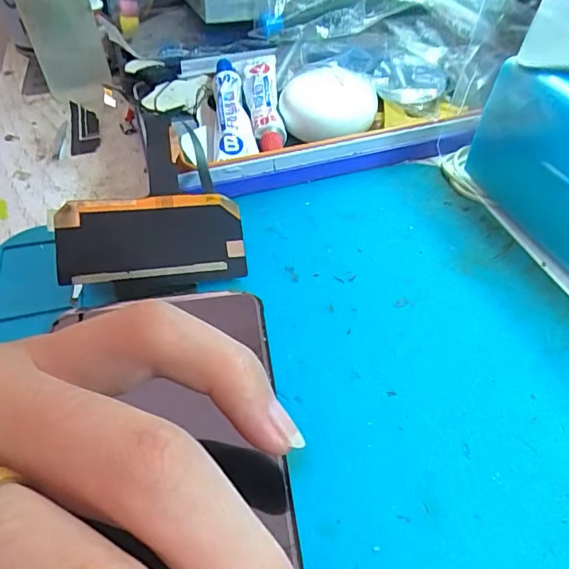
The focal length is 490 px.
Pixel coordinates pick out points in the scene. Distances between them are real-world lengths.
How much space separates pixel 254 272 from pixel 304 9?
170mm

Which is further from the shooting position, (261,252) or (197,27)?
(197,27)

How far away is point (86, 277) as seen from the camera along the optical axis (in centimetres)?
16.9

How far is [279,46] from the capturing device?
275 mm

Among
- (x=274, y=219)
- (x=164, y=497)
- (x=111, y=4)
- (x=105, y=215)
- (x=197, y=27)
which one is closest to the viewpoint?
(x=164, y=497)

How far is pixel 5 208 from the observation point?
22.0cm

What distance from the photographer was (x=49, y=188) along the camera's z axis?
0.762 feet

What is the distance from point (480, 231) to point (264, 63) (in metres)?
0.15

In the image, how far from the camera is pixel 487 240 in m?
0.19

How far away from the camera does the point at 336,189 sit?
221mm

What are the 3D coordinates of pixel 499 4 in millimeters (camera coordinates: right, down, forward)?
(109, -142, 251)

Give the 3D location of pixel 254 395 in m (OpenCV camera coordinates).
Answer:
(-0.007, 0.025, 0.111)

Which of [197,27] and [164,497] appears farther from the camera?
[197,27]

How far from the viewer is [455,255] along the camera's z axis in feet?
0.62

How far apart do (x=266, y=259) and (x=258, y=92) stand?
104 millimetres

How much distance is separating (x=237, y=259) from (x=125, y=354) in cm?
7.7

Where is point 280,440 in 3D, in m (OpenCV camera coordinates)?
(-0.001, 0.036, 0.113)

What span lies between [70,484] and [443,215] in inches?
6.70

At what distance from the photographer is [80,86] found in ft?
0.96

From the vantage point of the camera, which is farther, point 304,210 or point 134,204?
point 304,210

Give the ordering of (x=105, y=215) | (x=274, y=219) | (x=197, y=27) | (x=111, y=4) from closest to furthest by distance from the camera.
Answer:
1. (x=105, y=215)
2. (x=274, y=219)
3. (x=197, y=27)
4. (x=111, y=4)

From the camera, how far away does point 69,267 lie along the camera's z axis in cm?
16.9

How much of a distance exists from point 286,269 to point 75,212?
0.254ft
